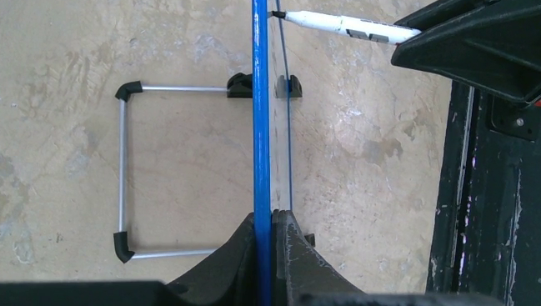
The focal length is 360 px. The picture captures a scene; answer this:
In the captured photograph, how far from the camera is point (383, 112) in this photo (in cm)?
38.6

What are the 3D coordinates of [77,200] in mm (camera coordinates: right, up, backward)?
(-164, -41, -312)

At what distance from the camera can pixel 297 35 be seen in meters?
0.382

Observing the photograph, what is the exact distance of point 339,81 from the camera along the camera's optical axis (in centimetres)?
38.2

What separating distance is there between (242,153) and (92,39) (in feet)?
0.567

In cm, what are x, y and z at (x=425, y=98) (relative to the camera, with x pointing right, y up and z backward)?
(17.8, 6.2, -40.0)

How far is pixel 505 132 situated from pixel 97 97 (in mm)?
439

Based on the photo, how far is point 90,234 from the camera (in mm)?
309

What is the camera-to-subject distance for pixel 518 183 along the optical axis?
0.396 metres

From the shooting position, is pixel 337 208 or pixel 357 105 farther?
pixel 357 105

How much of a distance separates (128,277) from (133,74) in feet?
0.595

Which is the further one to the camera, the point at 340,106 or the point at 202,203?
the point at 340,106

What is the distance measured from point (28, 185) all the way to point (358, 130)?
1.008 feet

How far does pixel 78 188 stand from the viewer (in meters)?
0.314

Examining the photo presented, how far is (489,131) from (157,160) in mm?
368

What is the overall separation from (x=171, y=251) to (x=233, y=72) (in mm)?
179

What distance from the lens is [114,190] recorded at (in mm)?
319

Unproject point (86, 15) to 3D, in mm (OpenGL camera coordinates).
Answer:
(-171, 128, -343)

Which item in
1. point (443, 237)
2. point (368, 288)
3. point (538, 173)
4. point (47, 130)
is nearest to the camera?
point (47, 130)

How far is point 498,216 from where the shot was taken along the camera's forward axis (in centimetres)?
38.5

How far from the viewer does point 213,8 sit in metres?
0.368

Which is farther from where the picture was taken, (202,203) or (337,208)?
(337,208)

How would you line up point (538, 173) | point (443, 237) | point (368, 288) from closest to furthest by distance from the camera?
point (368, 288)
point (443, 237)
point (538, 173)
